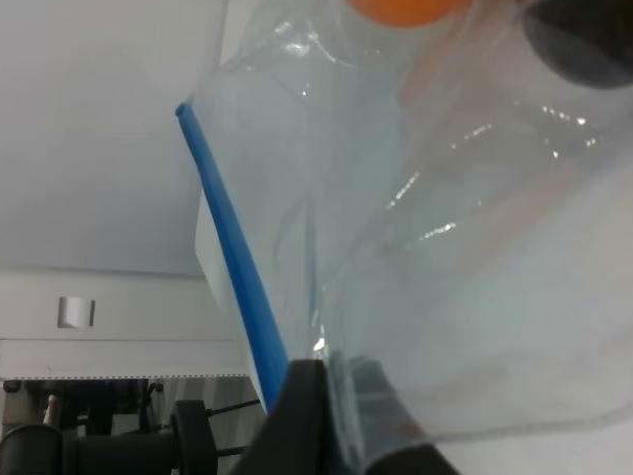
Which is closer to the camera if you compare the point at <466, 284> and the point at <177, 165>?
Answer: point at <466, 284>
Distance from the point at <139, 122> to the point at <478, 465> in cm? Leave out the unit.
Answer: 63.0
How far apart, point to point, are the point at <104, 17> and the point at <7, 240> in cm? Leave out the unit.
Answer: 31.4
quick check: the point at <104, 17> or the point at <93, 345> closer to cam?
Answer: point at <104, 17>
